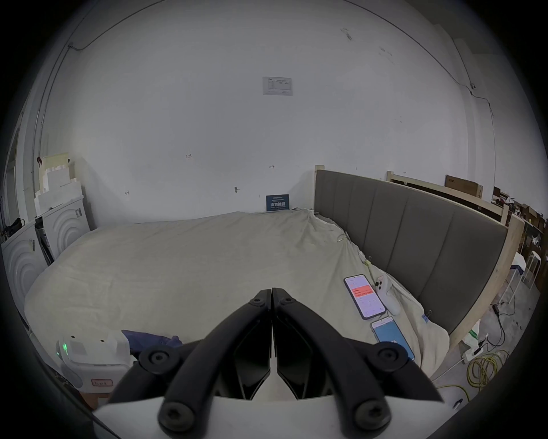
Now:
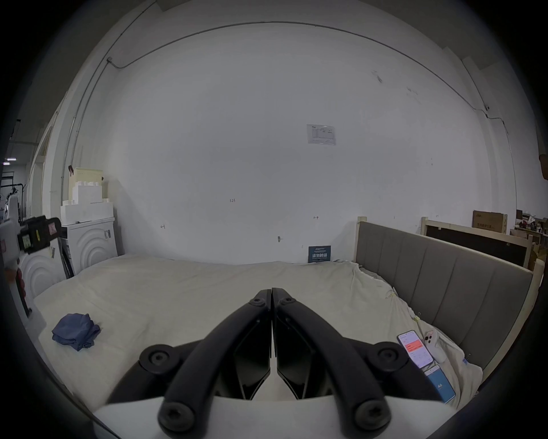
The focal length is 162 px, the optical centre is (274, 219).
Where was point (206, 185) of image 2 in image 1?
[163, 144]
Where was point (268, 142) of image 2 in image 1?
[222, 96]
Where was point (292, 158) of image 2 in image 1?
[246, 109]
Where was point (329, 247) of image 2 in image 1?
[287, 196]
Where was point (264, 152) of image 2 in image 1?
[218, 106]
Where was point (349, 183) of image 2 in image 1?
[306, 132]
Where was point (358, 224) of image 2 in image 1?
[315, 172]
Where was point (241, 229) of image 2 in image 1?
[198, 184]
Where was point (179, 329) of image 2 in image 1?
[137, 278]
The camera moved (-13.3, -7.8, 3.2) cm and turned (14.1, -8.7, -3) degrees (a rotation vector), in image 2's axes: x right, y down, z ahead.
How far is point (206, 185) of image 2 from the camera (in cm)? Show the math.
In image 1: (163, 144)
Lens distortion: too large to triangulate
Estimated depth ~ 114.4 cm
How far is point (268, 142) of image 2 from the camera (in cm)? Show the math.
In image 1: (222, 96)
Lens distortion: too large to triangulate
Estimated depth ~ 111.2 cm
